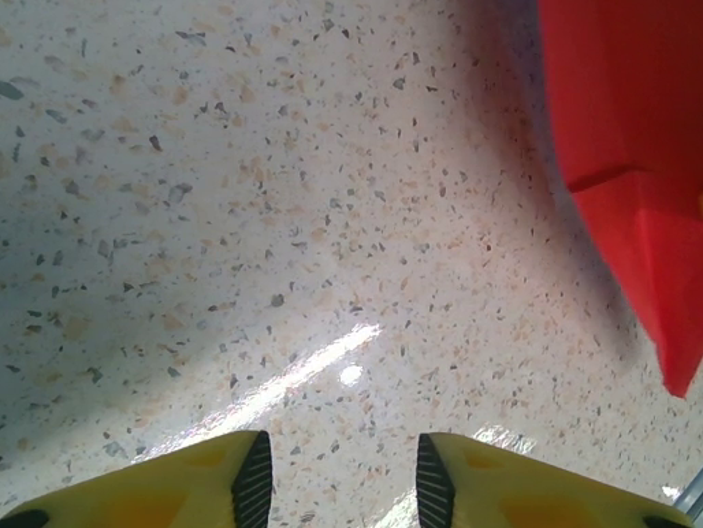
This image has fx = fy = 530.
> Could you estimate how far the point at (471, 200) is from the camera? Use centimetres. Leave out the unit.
17.2
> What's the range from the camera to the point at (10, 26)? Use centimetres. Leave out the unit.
10.2
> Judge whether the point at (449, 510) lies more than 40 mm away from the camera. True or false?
true
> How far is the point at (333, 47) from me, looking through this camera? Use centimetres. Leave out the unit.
14.0
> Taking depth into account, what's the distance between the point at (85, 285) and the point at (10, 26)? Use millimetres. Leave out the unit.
53
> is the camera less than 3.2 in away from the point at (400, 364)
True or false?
false
